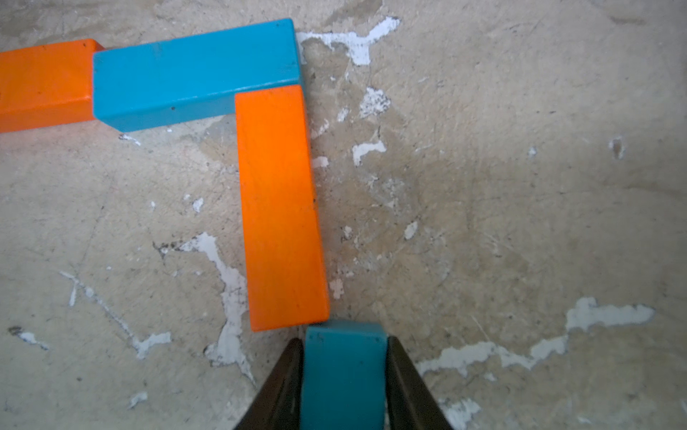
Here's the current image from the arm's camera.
what is distance of the surface at (523, 153) to the camera -> Roughly 11.0cm
what is distance of the surface at (202, 264) to the camera -> Roughly 10.6cm
what is distance of the surface at (454, 394) to the camera -> Roughly 9.5cm
